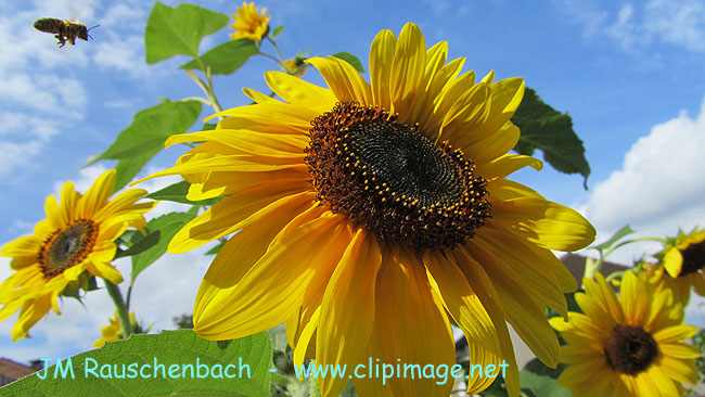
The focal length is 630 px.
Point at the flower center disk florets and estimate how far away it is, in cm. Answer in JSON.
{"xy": [395, 178], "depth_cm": 25.2}
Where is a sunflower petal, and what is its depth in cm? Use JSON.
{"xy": [273, 282], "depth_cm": 21.4}
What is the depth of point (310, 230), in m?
0.225
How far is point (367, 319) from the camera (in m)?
0.215
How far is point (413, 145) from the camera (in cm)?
26.4
